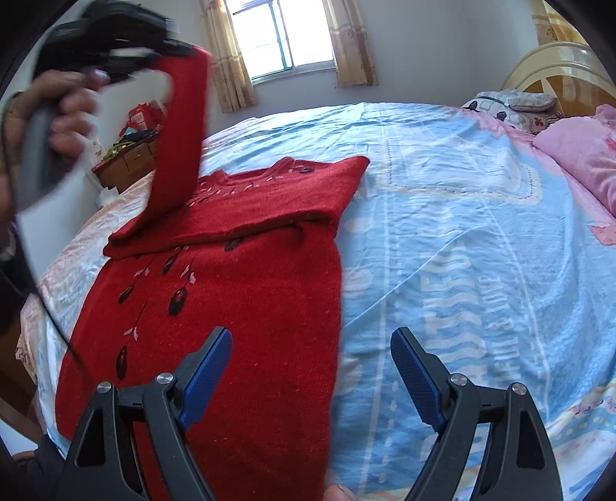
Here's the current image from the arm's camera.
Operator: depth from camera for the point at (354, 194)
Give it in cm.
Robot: 27.2
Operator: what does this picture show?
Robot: it shows a red sweater-like garment being handled with a hand-held gripper on top of a blue patterned bed.
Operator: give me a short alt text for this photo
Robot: a gripper lifting part of a red knit garment on a blue bed.
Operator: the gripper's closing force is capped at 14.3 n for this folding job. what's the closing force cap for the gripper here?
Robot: it's capped at 14.3 n.
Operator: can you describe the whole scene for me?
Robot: a red knit garment with dark decorations is laid out on a bed with a light blue patterned cover, and a hand-held gripper on the left is lifting part of it. another gripper's two jaws with blue pads show at the bottom of the view. behind the bed there's a window with patterned curtains, and pillows and a curved headboard are on the right.
